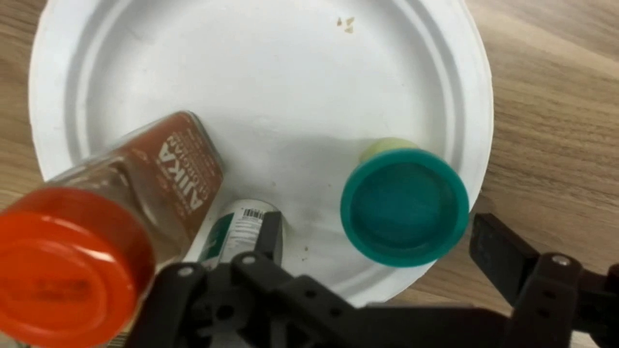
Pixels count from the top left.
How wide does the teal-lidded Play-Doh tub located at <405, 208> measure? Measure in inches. 2.1 in
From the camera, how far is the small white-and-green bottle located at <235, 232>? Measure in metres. 0.160 m
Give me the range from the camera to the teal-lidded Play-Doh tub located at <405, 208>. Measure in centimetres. 15.0 cm
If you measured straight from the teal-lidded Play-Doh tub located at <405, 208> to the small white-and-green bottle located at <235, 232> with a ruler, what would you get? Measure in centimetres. 7.6 cm
